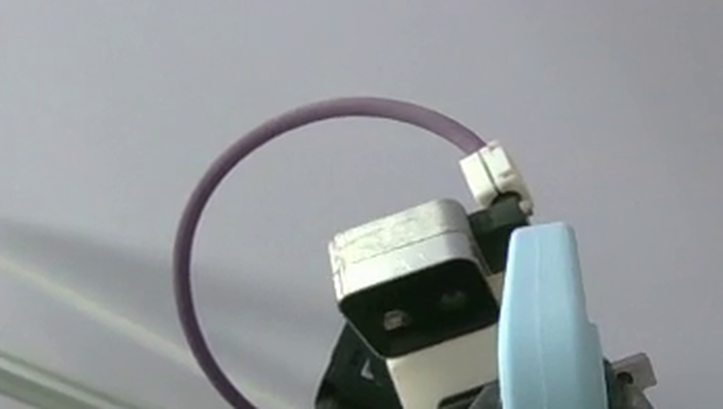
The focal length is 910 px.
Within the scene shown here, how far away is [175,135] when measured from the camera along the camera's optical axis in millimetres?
904

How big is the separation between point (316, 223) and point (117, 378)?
343mm

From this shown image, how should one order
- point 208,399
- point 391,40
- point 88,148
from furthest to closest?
point 208,399
point 88,148
point 391,40

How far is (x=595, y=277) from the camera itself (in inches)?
30.93

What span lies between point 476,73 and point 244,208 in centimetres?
28.1

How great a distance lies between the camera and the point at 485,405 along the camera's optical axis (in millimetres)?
127

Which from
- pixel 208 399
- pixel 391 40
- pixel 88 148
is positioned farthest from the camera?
pixel 208 399

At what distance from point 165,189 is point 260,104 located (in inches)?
5.92

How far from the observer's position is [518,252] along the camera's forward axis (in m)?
0.130

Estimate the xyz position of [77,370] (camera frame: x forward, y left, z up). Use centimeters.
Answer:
(109.0, 30.8, -18.9)

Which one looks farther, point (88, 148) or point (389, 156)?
point (88, 148)

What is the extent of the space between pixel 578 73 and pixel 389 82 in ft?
0.533

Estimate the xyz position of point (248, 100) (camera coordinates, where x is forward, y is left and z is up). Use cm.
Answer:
(85.4, 9.4, 9.0)

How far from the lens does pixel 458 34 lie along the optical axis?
29.39 inches

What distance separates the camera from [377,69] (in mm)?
790

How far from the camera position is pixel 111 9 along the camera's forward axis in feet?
2.863

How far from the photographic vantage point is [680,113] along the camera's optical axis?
27.52 inches

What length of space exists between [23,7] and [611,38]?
531 millimetres

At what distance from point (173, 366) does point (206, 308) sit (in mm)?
92

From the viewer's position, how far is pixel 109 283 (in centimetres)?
101.8

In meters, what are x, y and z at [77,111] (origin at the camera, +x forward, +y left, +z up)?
(0.936, 0.256, 0.084)

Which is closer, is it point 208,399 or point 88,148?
point 88,148
